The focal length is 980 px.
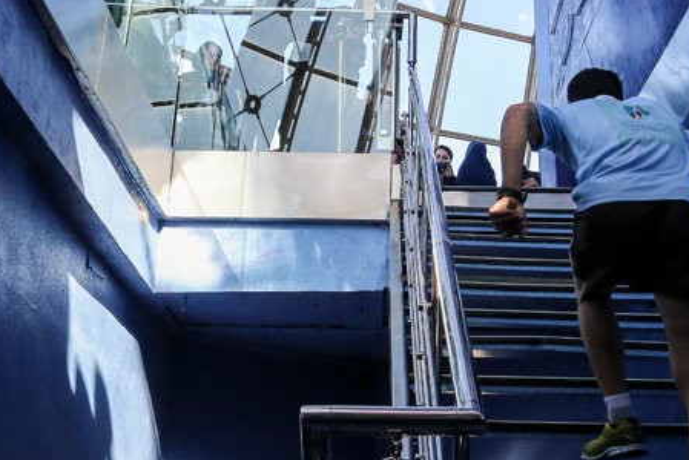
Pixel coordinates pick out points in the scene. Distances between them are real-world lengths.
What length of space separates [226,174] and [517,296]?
7.96ft

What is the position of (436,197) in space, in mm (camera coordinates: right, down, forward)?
(307, -112, 3273)

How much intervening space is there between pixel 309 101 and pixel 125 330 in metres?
1.91

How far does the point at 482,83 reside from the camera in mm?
16449

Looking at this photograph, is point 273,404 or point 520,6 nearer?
point 273,404

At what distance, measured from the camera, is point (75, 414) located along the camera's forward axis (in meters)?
4.65

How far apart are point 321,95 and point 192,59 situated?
2.95 feet

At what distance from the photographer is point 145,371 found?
19.9ft

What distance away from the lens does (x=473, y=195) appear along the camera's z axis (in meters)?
6.01

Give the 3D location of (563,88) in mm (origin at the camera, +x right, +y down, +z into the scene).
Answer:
(1753, -1136, 7754)

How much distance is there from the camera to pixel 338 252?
5.87 metres

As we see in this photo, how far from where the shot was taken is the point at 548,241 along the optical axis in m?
4.91

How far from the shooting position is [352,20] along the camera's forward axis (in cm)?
655

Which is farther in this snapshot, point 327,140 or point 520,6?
point 520,6

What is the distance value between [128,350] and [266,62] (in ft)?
6.81

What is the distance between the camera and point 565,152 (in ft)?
9.73

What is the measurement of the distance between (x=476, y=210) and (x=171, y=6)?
2.21 metres

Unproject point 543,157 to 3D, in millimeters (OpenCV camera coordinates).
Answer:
(1866, -686, 9132)

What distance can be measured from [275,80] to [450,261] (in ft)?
13.5

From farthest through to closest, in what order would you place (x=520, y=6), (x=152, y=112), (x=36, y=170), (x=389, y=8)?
(x=520, y=6) > (x=389, y=8) > (x=152, y=112) > (x=36, y=170)

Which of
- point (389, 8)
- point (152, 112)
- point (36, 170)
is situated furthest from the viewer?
point (389, 8)

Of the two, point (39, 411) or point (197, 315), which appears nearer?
point (39, 411)

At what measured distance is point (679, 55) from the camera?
4.38 meters
